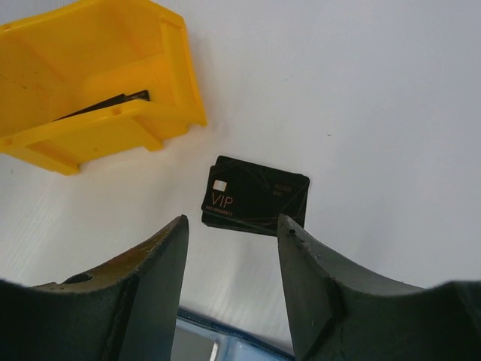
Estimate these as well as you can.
Quick one: the black credit card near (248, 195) relative to the gripper fingertips, in mm, axes x forward, y left, z up?

114, -10, 9

